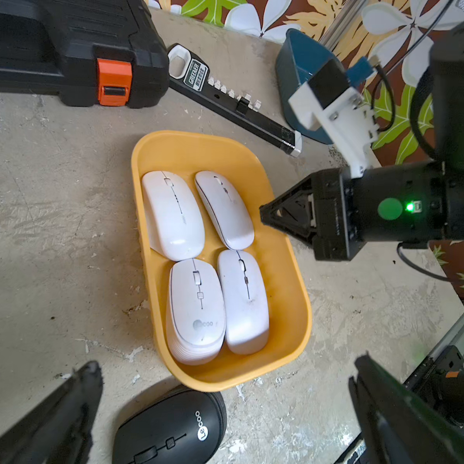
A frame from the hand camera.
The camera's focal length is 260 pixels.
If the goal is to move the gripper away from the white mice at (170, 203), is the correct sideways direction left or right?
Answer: right
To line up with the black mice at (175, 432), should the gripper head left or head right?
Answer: left
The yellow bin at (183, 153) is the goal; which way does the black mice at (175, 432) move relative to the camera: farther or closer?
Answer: farther
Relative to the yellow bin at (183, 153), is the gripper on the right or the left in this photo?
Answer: right
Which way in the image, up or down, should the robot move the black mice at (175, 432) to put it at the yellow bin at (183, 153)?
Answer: up
